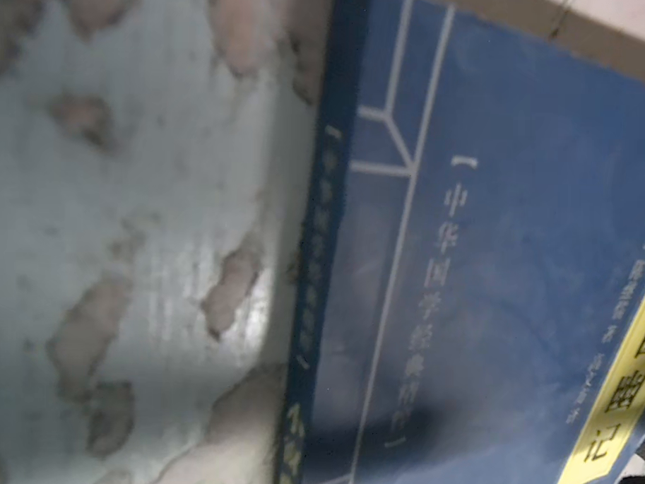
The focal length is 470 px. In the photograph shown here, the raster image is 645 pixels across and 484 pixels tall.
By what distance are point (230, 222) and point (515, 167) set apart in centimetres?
3.9

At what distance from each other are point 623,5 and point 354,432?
0.09 metres

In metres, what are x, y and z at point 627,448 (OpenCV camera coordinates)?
(0.092, 0.058, 0.122)

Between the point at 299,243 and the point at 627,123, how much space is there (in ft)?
0.18

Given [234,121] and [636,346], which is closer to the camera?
[234,121]

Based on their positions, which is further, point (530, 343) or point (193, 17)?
point (530, 343)

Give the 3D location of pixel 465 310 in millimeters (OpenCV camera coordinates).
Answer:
(23, 10, 73)

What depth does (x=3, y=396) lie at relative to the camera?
0.06m

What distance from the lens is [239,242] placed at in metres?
0.07

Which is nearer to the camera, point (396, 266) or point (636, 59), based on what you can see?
point (396, 266)

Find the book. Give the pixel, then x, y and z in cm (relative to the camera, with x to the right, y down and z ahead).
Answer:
(465, 345), at (2.4, 1.6, 7.7)

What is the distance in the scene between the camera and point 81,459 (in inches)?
2.56

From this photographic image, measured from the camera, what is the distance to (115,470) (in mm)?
68

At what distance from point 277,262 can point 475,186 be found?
1.15 inches

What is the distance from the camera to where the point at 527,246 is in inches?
2.90

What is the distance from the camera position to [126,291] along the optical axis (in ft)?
0.20

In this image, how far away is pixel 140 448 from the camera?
0.07 meters

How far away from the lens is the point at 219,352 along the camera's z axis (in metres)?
0.07
